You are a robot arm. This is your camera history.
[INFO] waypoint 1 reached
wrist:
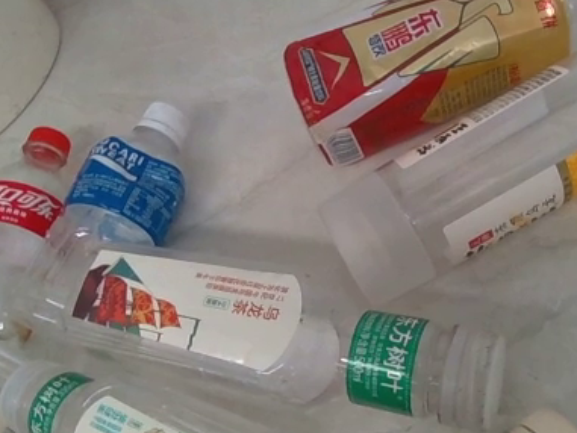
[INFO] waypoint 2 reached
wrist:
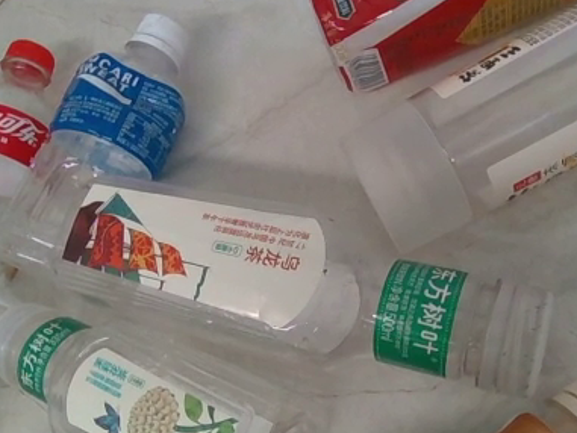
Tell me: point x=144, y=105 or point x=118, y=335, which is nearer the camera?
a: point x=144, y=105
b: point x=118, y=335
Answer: b
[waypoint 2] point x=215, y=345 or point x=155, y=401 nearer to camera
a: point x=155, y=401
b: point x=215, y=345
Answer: a
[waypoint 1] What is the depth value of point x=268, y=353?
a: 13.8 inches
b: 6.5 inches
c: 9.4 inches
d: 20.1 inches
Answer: c
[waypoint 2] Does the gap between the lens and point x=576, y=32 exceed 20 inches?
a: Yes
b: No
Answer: b
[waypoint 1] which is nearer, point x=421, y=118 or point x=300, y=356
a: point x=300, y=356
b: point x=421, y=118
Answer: a
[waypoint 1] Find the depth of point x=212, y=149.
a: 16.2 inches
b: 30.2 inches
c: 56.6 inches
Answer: a
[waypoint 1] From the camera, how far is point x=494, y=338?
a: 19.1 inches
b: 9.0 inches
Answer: b
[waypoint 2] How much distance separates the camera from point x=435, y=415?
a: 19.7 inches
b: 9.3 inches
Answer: b
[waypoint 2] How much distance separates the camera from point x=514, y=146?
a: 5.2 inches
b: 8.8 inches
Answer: b
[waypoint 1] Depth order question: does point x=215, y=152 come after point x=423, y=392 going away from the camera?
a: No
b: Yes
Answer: b
